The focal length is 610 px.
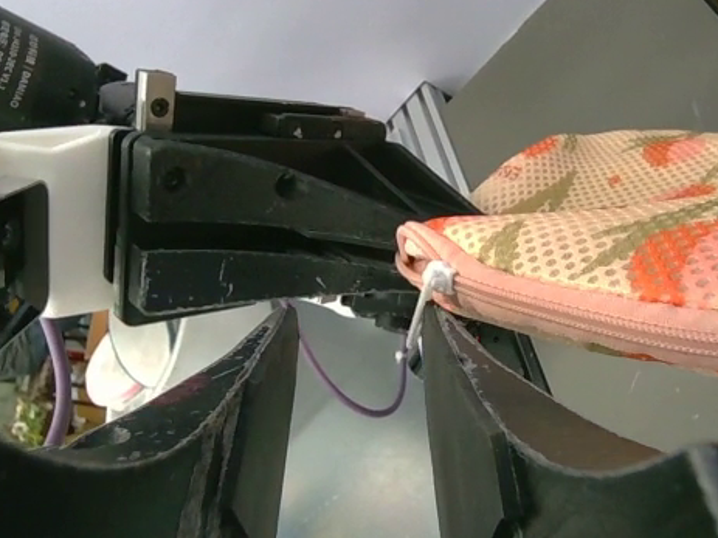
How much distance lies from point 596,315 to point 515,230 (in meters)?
0.031

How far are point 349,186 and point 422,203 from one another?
27 millimetres

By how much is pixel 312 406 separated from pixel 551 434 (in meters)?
0.732

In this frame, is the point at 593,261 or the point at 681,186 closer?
the point at 593,261

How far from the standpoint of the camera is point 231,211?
0.178 metres

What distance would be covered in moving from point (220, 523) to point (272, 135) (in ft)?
0.511

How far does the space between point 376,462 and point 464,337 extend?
1.917ft

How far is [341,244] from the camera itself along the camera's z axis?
7.53 inches

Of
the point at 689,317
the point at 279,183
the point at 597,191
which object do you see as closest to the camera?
the point at 689,317

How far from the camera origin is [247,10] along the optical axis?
637 mm

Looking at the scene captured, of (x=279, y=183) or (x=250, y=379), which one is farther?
(x=279, y=183)

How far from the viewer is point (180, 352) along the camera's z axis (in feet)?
2.575

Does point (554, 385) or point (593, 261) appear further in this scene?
point (554, 385)

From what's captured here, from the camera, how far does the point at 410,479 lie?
624 millimetres

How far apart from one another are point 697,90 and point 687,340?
44.0 cm

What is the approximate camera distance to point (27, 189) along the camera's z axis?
0.163 m

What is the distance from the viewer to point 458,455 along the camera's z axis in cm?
8.7

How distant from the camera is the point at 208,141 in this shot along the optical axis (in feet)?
0.591

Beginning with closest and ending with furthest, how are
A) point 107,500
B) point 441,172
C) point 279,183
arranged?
point 107,500, point 279,183, point 441,172

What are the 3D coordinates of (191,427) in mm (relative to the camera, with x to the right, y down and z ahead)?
(-21, 20, 78)

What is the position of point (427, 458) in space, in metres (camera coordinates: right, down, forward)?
(0.068, 0.187, 0.611)

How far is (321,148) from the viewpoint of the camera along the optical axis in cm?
20.8

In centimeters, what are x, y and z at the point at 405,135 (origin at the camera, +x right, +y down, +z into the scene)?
(5.9, -17.0, 76.6)
